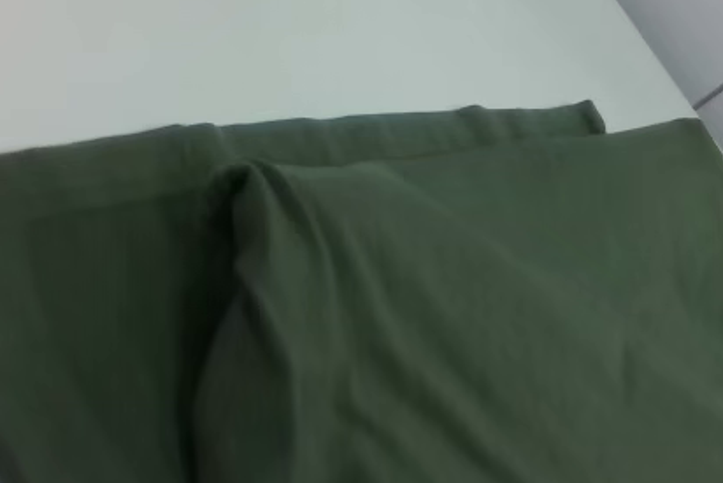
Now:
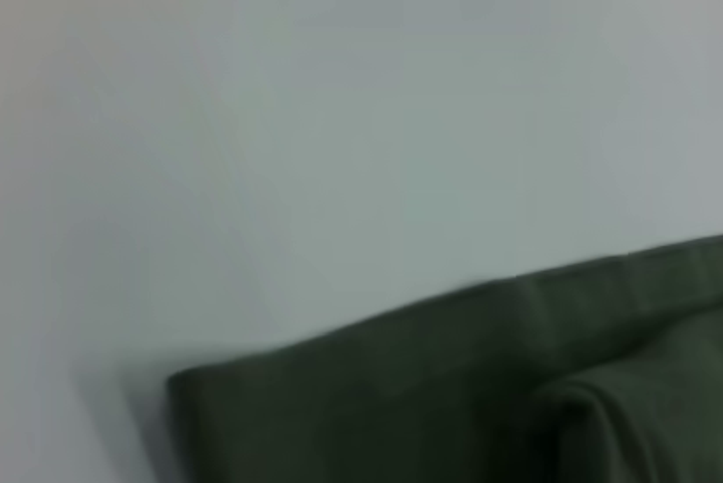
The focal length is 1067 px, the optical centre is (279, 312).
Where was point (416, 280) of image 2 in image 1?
[101, 120]
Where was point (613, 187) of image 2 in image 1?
[299, 67]
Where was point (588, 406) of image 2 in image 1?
[247, 171]
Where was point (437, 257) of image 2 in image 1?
[122, 105]
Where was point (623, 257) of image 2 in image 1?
[313, 120]
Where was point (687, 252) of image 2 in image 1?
[375, 119]
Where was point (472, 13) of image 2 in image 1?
out of view
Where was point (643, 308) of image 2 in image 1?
[335, 159]
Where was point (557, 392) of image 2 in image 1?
[223, 173]
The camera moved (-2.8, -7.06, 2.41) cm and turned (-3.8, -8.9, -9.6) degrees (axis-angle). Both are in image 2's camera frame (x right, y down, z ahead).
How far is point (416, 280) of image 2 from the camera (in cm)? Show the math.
Same point in image 1: (101, 120)
Lens distortion: small
Corrected for the turn = (101, 120) rotated by (3.8, 8.9, 9.6) degrees = (307, 35)
Parallax in y = 35 − 280 = -245 px
Pixels from centre = 35 − 312 = -277 px
Depth = (focal length × move down − pixels from centre × move ahead) / parallax = (1067 × (-7.06) − (-277) × 2.41) / (-245) = (-7533.02 − (-667.57)) / (-245) = -6865.45 / (-245) = 28.0 cm
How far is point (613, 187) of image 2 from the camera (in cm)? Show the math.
Same point in image 1: (299, 67)
Lens distortion: small
Corrected for the turn = (299, 67) rotated by (3.8, 8.9, 9.6) degrees = (516, 7)
Parallax in y = 7 − 187 = -180 px
Pixels from centre = 7 − 312 = -305 px
Depth = (focal length × move down − pixels from centre × move ahead) / parallax = (1067 × (-7.06) − (-305) × 2.41) / (-180) = (-7533.02 − (-735.05)) / (-180) = -6797.97 / (-180) = 37.8 cm
